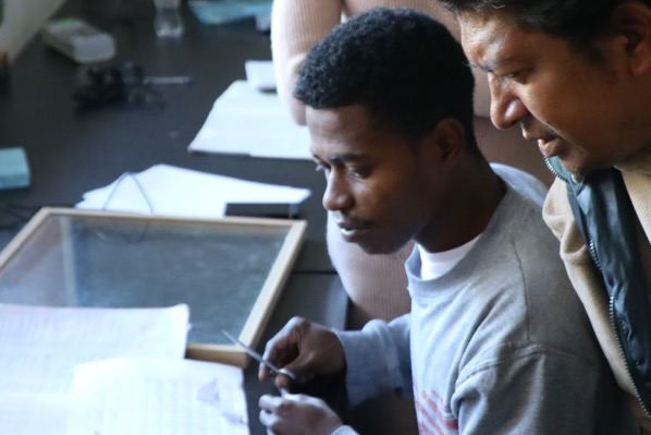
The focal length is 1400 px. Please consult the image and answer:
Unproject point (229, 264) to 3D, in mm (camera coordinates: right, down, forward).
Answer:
(-138, 67, 2014)

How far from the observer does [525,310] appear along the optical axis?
4.57 feet

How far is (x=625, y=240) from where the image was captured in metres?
1.27

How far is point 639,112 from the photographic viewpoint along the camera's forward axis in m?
1.20

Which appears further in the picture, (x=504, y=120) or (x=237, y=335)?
(x=237, y=335)

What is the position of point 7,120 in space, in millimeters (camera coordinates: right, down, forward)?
(-594, -181, 2630)

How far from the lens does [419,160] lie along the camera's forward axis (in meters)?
1.54

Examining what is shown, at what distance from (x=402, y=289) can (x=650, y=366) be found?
0.67 m

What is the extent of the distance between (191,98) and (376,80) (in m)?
1.25

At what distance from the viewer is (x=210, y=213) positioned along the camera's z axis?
7.24ft

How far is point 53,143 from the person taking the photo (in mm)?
2501

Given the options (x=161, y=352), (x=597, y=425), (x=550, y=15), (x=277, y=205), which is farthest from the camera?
(x=277, y=205)

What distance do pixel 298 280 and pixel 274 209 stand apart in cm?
23

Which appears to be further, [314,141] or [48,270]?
[48,270]

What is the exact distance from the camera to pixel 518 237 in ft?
4.84

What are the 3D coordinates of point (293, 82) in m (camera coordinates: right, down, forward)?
(-0.04, -0.18, 1.86)

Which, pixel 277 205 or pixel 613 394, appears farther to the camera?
pixel 277 205

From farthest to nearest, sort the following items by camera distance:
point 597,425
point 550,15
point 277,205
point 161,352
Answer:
point 277,205, point 161,352, point 597,425, point 550,15

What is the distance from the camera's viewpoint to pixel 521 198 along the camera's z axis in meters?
1.53

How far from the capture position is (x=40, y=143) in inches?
98.7

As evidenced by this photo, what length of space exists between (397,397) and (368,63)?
46cm

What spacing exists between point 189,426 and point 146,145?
3.31 ft

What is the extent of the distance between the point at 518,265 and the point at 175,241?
78 cm
